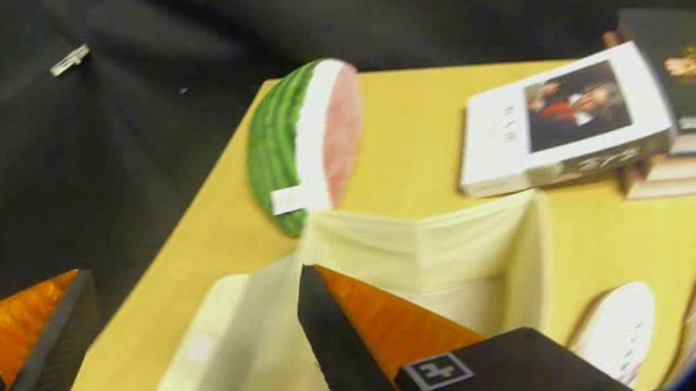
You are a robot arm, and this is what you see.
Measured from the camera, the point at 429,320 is 122 mm away.
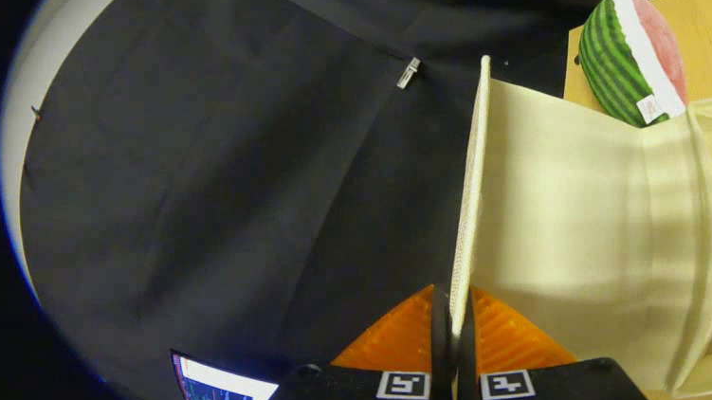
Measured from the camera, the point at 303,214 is 788 mm away.
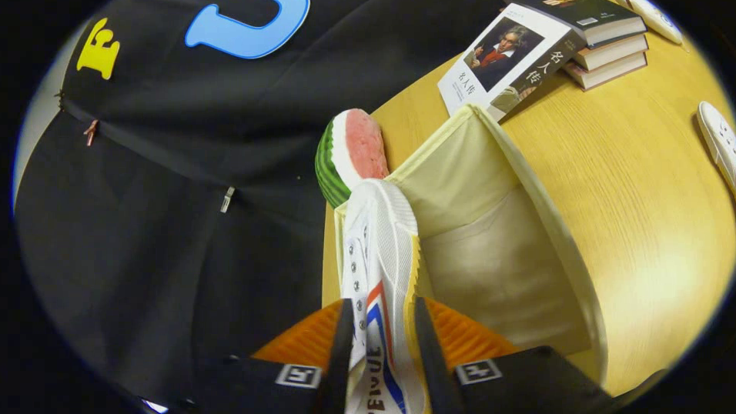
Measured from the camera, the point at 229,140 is 775 mm away.
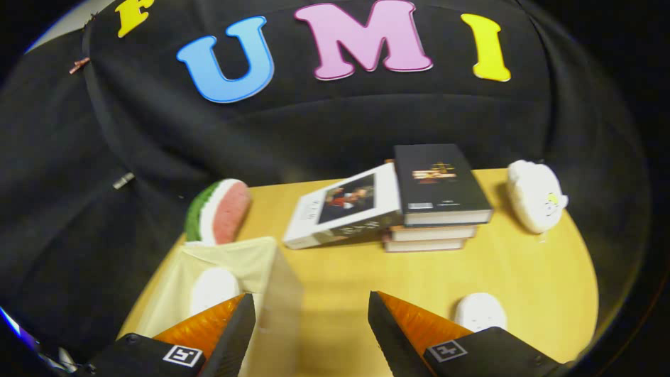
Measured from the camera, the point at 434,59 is 582 mm away.
